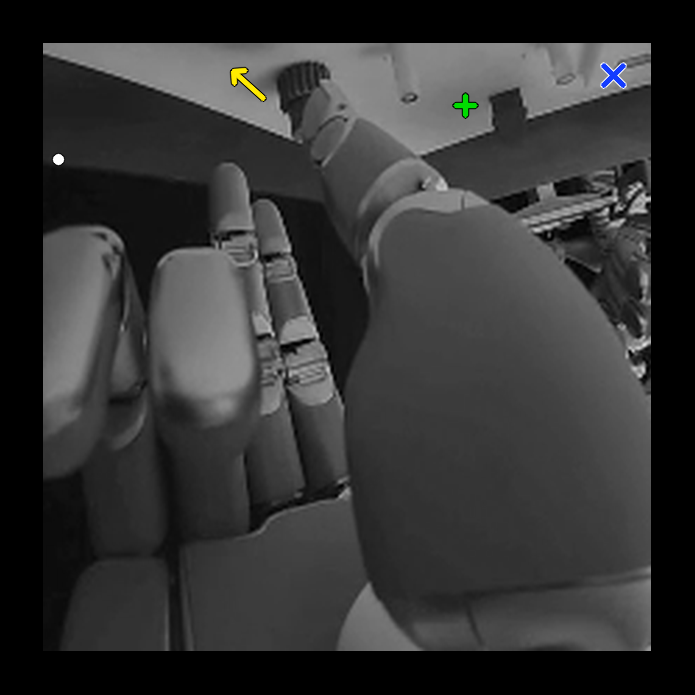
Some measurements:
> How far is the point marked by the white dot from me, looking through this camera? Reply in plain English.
Maybe 14.5 centimeters.
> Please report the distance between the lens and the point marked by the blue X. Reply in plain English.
14.9 centimeters or so.
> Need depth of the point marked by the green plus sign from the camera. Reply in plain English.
19.4 centimeters.
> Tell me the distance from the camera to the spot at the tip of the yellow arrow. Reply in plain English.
I'd estimate 11.9 centimeters.
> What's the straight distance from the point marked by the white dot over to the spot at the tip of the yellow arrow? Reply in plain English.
That's roughly 10.6 centimeters.
